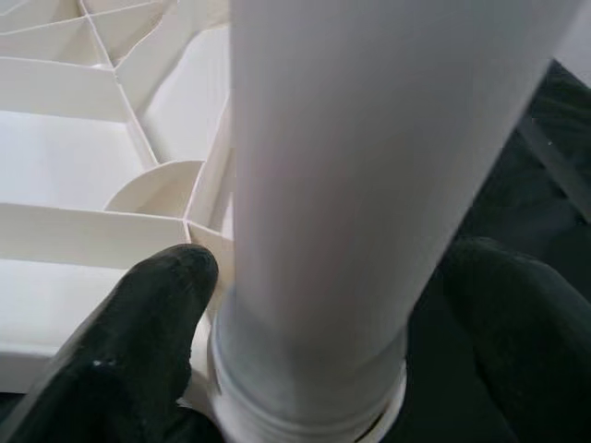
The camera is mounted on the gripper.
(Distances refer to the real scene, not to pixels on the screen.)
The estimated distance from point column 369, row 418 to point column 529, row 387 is 0.031 m.
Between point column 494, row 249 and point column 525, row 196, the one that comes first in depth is point column 494, row 249.
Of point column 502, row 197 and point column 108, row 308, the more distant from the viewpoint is point column 502, row 197.
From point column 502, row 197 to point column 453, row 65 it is 0.164 m.
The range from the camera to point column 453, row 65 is 0.040 m.
